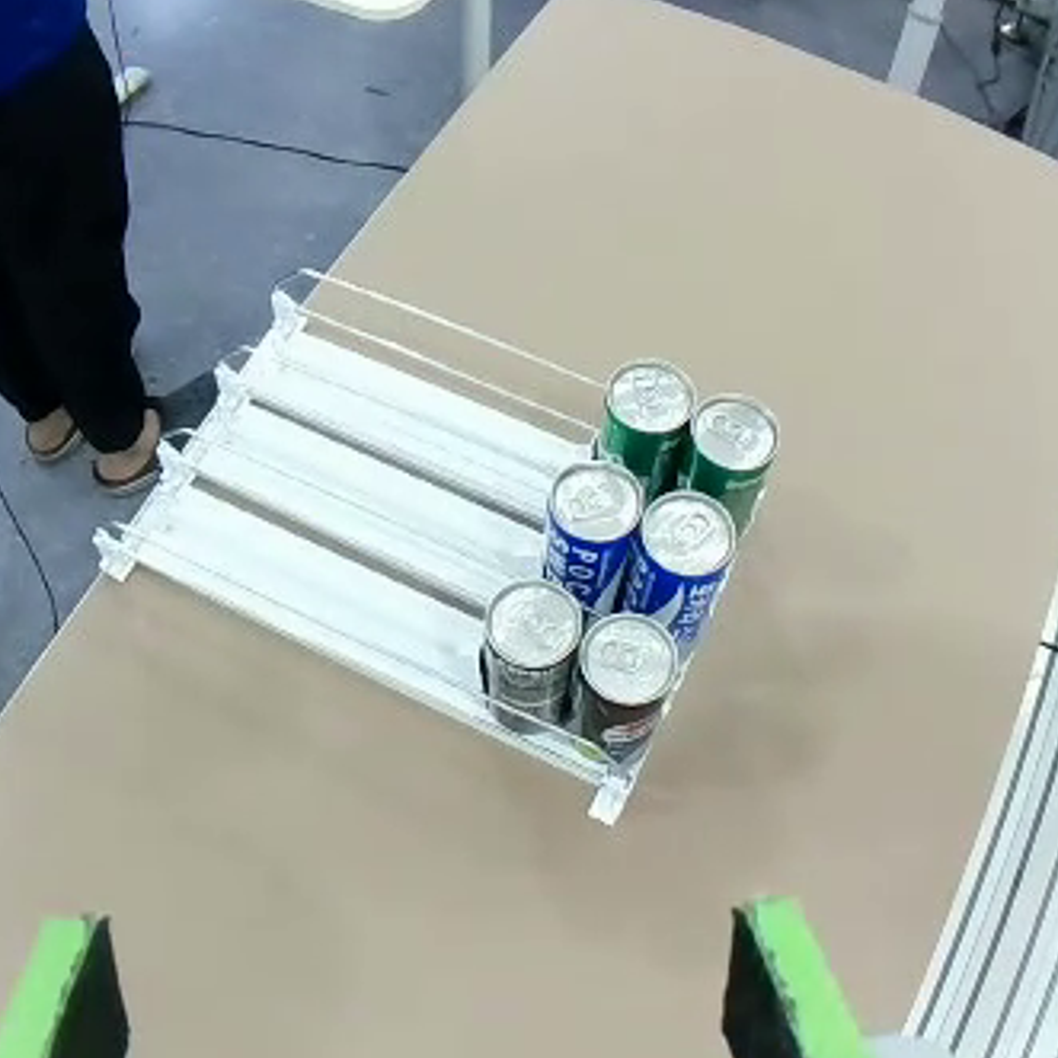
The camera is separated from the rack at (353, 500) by 77.6 cm.
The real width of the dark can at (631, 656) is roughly 4.9 cm.
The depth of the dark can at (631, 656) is 59.3 cm.
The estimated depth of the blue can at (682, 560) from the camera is 59.8 cm.
